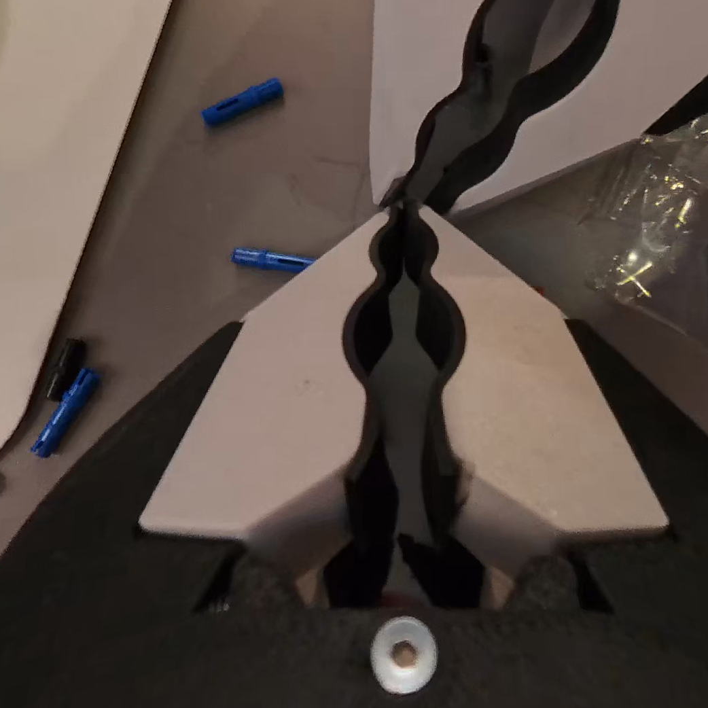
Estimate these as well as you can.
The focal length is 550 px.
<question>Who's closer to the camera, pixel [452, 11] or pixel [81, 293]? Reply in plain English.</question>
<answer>Should be pixel [452, 11].</answer>
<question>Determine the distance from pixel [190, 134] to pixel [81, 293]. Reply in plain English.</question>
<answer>Best guess: 5.3 cm.</answer>
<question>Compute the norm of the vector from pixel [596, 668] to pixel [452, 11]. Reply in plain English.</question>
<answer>Best guess: 10.2 cm.</answer>
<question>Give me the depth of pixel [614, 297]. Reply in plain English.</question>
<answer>I'd estimate 15.3 cm.</answer>
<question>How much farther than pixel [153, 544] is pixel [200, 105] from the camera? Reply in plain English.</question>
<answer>It's 8.5 cm farther away.</answer>
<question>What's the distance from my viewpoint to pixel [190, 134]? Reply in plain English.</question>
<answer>15.4 cm or so.</answer>
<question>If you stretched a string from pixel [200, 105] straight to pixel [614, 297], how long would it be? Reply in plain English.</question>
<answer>About 13.3 cm apart.</answer>
